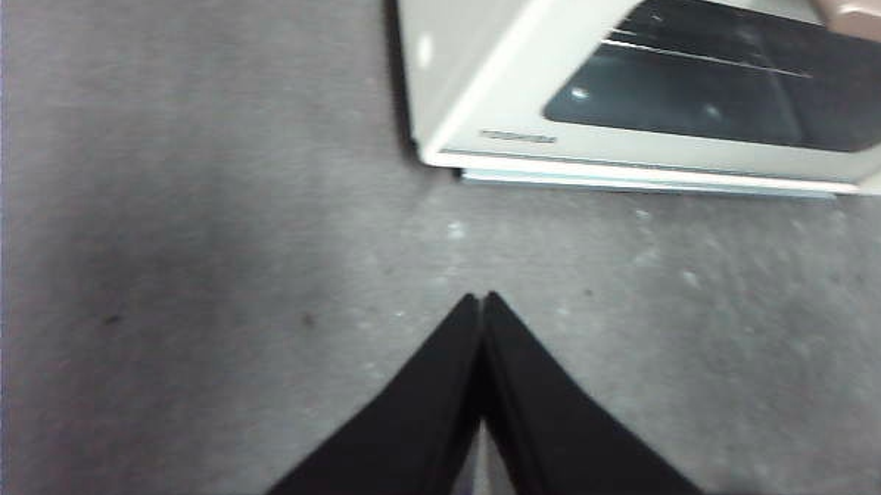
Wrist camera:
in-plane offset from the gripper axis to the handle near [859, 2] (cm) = 12.3 right; 3.9 up
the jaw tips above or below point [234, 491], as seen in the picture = above
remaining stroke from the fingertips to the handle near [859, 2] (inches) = 4.7
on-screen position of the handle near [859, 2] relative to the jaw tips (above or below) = above
